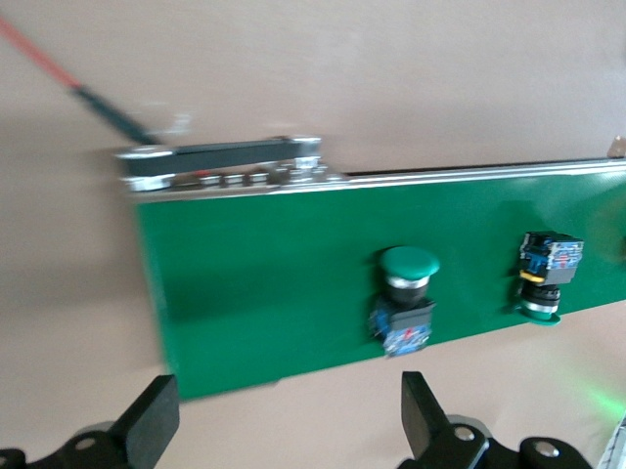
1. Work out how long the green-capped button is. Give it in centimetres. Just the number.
4.5
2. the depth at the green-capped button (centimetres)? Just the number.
27.4
